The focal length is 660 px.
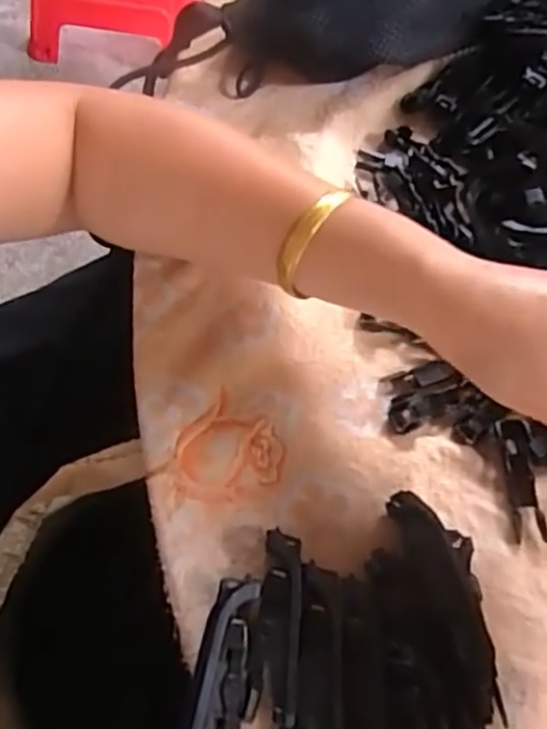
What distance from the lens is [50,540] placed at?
0.72 metres

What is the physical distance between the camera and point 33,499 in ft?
1.39

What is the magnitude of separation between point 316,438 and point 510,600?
0.357ft

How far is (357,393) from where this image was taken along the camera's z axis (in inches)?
13.77

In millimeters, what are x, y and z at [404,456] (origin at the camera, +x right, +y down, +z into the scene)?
(62, 42, 338)

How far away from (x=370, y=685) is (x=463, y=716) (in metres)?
0.04

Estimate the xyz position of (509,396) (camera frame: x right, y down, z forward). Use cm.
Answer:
(8.8, 1.0, 26.3)

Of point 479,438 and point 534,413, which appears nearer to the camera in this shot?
point 534,413

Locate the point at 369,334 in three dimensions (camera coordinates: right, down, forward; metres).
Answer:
(0.050, -0.018, 0.361)

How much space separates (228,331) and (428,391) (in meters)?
0.11

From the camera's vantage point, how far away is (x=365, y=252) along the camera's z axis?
0.28 m

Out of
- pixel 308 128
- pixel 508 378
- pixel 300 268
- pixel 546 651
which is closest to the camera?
pixel 508 378

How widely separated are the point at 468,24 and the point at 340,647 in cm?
37.2

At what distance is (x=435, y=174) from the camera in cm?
38.8

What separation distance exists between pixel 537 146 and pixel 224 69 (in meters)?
0.20

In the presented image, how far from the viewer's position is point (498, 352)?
256mm

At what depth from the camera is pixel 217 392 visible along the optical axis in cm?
33.3

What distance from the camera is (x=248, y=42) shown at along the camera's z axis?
1.297ft

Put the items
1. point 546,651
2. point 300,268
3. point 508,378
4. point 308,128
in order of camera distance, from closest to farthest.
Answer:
point 508,378 < point 300,268 < point 546,651 < point 308,128

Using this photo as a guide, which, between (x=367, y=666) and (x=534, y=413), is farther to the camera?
(x=367, y=666)

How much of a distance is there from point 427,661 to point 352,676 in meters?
0.03

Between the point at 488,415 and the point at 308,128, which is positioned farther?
the point at 308,128

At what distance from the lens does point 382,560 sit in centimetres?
31.0
